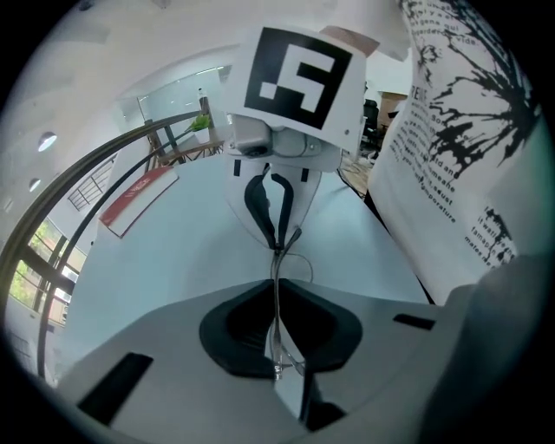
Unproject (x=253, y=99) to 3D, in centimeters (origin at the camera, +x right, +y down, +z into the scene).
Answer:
(-1.4, -7.4, 6.4)

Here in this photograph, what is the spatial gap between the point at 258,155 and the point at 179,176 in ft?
1.555

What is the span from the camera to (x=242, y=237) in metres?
0.212

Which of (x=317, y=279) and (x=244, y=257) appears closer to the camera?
(x=317, y=279)

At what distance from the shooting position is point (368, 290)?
0.447 ft

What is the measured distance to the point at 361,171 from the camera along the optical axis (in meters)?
1.706

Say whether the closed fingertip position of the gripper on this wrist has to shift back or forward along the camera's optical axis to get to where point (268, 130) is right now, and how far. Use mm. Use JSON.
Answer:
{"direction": "back", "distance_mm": 30}

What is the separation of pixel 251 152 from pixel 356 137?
0.076 meters

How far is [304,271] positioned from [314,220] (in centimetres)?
9.5

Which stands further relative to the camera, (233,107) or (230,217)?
(230,217)

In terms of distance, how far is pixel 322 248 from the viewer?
0.613 feet

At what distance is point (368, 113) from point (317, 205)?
3.530 meters

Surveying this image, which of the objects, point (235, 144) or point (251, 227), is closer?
point (235, 144)

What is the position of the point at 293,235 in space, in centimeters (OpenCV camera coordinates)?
(2.1, 2.2, 15.6)

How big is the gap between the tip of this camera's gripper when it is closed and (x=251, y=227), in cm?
6.9

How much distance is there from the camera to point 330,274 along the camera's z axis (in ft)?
0.521

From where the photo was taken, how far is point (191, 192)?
0.327 metres

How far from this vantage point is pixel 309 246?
0.626 ft

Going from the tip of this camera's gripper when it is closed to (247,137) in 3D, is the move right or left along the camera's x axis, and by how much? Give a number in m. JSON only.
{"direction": "left", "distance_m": 0.028}

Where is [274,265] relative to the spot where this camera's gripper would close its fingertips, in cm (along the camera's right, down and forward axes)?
(-1.0, 1.3, 6.4)

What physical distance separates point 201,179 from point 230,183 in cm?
32.3

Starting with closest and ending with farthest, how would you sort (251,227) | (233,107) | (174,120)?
(233,107) → (251,227) → (174,120)

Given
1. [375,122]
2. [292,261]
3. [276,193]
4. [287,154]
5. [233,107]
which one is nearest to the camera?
[233,107]

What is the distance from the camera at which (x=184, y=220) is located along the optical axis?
25.0 centimetres

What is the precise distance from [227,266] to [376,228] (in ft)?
0.845

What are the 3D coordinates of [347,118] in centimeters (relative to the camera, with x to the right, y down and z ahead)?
(4.4, -6.2, 6.4)

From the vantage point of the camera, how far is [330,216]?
8.98 inches
